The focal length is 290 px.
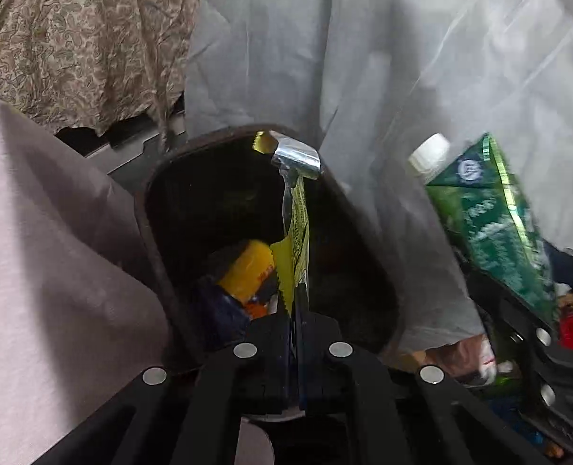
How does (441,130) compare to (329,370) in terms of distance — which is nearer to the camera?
(329,370)

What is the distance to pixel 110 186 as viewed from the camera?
1.012 ft

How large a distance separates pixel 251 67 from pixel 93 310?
0.442 metres

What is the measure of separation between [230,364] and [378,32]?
1.020ft

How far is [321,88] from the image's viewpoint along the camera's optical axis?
0.370m

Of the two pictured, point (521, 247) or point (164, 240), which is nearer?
point (521, 247)

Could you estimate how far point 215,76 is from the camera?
49.3 centimetres

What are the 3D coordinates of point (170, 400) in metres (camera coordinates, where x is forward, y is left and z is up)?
(0.064, 0.031, -0.045)

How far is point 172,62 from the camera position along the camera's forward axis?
64.6 cm

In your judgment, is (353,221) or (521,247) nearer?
(521,247)

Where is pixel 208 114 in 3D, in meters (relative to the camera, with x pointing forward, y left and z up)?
(0.597, 0.177, 0.263)

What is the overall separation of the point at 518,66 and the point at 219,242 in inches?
20.37

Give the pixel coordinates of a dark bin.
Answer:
(159, 233)

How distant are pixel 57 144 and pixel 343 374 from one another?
12.16 inches

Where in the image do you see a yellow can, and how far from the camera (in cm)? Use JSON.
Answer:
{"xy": [247, 274], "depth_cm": 49.4}

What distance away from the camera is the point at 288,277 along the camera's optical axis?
0.368ft

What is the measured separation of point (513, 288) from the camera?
10.3 centimetres

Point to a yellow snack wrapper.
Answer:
(298, 229)

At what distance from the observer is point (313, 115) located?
1.347ft

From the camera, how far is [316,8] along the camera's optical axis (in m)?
0.288
